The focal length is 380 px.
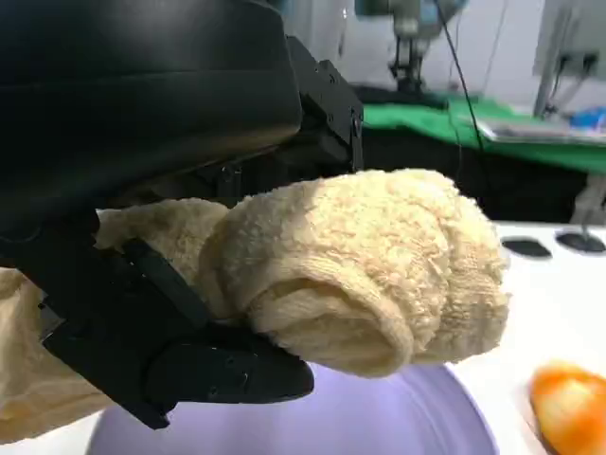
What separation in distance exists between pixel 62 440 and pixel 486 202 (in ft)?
2.516

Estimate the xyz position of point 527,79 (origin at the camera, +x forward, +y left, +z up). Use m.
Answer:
(1.676, -0.999, 0.683)

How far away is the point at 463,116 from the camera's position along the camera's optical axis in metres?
0.877

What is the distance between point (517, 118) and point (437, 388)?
95.3 cm

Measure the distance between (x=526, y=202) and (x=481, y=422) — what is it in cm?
67.9

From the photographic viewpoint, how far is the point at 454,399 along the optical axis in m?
0.214

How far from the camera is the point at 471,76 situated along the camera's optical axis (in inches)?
65.75

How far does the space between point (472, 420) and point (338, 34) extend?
163.0cm

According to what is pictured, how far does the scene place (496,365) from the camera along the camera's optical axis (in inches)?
10.63

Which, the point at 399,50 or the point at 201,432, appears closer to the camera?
the point at 201,432

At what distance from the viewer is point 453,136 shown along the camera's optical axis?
2.375 feet

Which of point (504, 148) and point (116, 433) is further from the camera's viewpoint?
point (504, 148)

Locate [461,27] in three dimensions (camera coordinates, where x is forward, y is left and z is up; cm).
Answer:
(158.7, -66.0, 87.1)

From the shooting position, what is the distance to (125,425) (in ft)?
0.632

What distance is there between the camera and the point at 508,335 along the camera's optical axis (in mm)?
303

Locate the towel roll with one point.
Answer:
(360, 266)

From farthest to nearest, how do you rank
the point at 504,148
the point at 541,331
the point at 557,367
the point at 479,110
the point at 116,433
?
the point at 479,110 → the point at 504,148 → the point at 541,331 → the point at 557,367 → the point at 116,433

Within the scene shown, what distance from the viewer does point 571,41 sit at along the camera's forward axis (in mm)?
1130
